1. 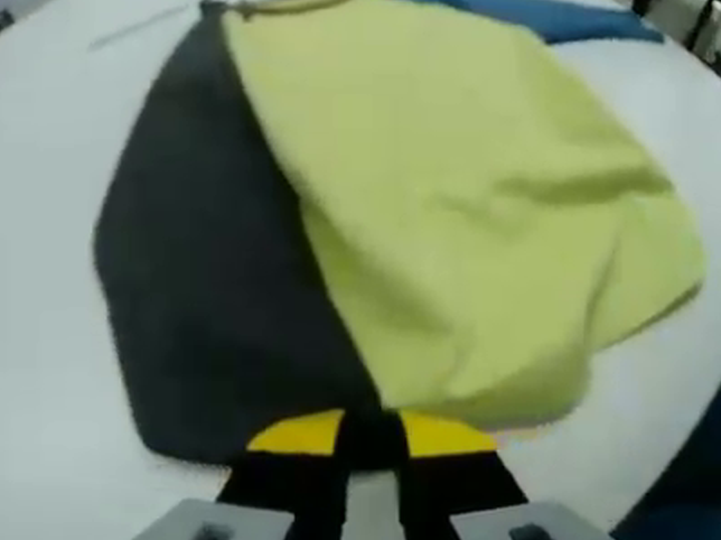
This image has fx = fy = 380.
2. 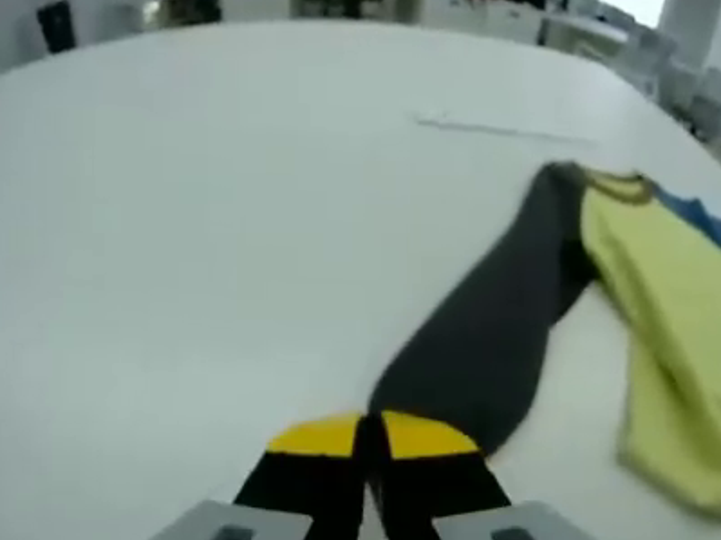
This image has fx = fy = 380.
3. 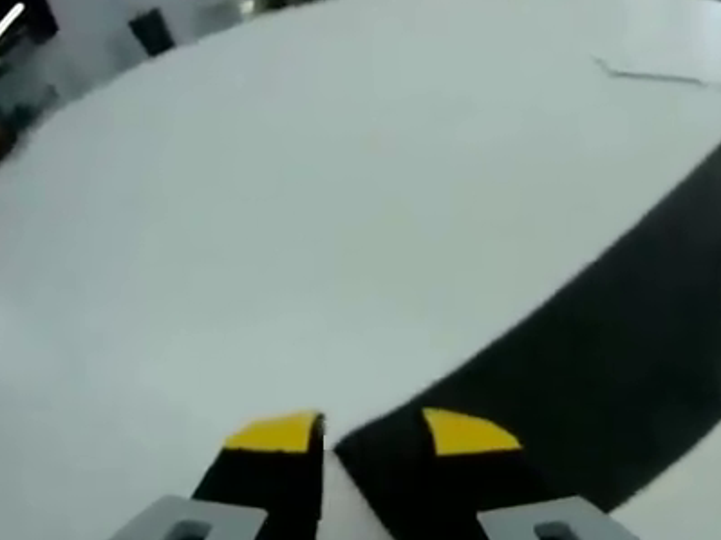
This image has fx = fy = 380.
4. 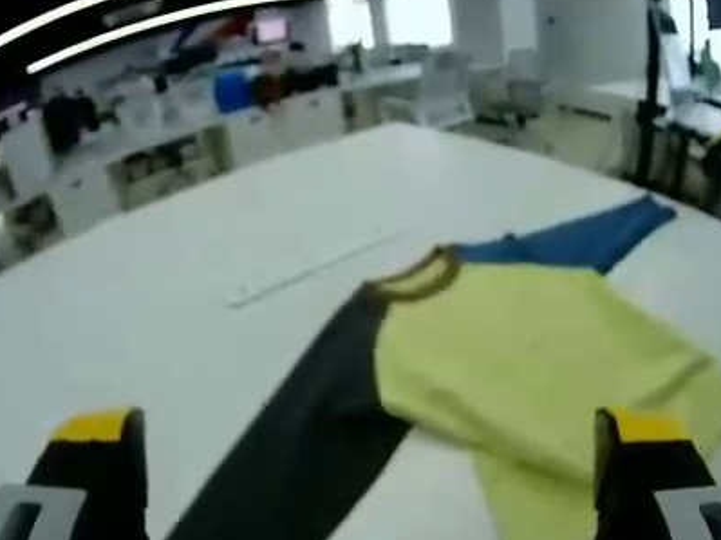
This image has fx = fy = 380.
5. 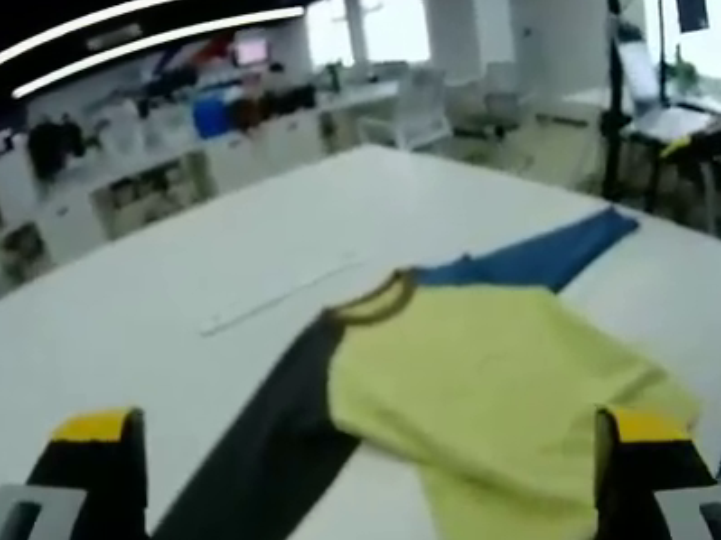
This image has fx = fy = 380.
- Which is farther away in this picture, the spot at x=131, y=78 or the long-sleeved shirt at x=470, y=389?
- the spot at x=131, y=78
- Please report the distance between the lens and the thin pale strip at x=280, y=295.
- ~56.4 centimeters
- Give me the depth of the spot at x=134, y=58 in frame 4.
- ~440.9 centimeters
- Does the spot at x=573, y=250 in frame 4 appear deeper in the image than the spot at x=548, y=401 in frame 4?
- yes
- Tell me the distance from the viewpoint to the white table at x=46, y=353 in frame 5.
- ~49.9 centimeters
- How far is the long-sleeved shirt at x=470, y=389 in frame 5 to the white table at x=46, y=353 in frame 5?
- ~68.1 centimeters
